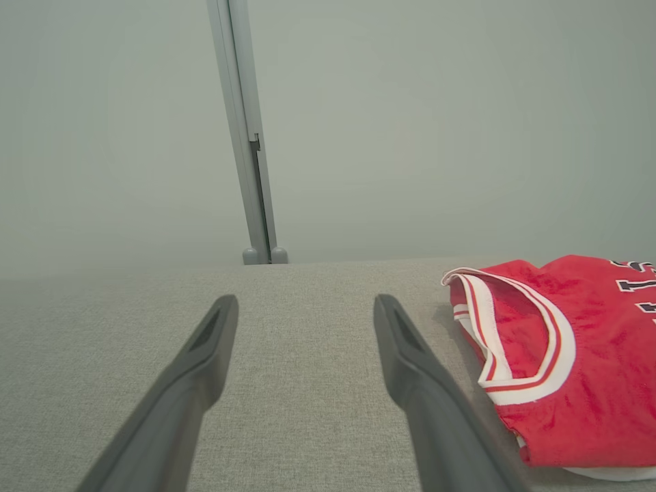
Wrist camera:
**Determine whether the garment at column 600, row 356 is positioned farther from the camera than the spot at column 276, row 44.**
no

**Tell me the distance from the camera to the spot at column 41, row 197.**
The spot at column 41, row 197 sits about 75.6 centimetres away.

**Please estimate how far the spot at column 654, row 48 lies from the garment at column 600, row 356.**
It's about 70.5 centimetres.

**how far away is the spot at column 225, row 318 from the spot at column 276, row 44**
Approximately 67.6 centimetres.

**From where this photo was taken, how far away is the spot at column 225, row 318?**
Roughly 8.9 centimetres from the viewpoint.

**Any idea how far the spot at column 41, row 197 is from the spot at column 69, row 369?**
roughly 68.2 centimetres

